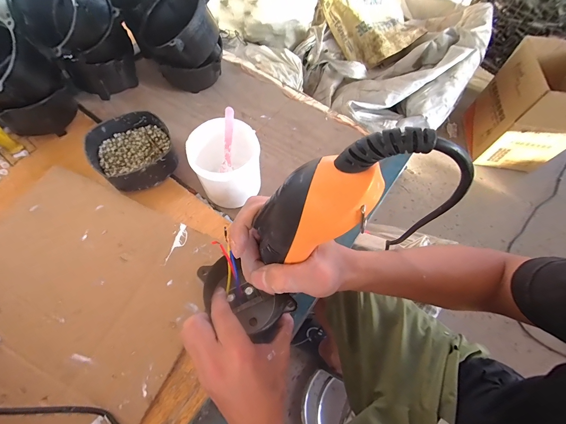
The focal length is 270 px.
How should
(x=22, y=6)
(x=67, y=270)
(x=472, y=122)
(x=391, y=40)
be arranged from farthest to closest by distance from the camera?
1. (x=472, y=122)
2. (x=391, y=40)
3. (x=22, y=6)
4. (x=67, y=270)

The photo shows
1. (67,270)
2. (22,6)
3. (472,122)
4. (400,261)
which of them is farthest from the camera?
(472,122)

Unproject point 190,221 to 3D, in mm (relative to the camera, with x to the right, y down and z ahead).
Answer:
(-142, 15, 408)

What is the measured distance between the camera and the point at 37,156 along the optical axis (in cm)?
45.4

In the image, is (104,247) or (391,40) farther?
(391,40)

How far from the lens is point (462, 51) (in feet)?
3.791

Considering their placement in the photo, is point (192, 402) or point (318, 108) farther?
point (318, 108)

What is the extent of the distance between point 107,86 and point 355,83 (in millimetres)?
1135

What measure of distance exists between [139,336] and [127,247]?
12.1cm

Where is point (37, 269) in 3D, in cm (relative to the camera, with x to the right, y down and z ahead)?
(-33.0, 7.8, 35.7)

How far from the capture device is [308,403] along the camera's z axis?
0.935m

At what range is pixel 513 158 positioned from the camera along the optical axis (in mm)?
1497

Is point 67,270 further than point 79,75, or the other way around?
point 79,75

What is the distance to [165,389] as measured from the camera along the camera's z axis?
31.5 centimetres

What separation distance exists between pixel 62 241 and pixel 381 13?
1.718 metres

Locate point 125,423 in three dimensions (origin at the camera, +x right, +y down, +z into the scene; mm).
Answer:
(-174, 233, 292)

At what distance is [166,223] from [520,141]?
5.828ft

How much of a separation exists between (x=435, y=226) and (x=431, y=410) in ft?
3.702

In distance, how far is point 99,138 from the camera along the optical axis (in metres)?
0.429

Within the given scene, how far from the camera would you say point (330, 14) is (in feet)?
4.409

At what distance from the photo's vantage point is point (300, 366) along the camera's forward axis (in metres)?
1.015

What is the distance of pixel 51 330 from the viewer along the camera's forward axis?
32.8 cm

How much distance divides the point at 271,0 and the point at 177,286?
4.801 feet
